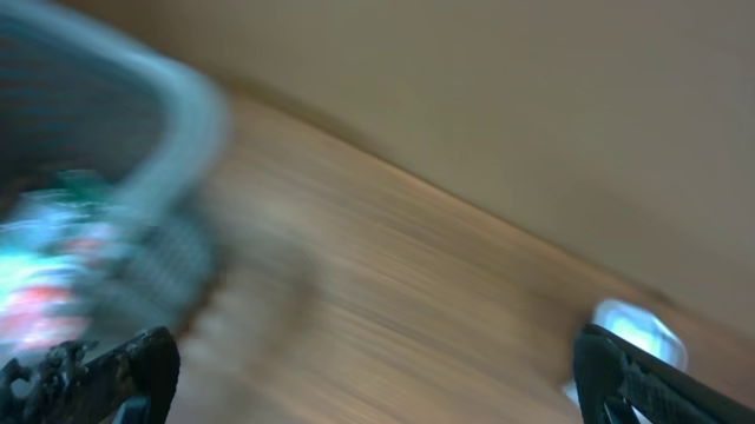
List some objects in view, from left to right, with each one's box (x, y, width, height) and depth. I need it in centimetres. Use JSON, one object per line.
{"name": "gray plastic basket", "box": [0, 0, 226, 338], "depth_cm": 35.7}
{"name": "white plastic object", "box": [563, 299, 125, 106], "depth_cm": 47.9}

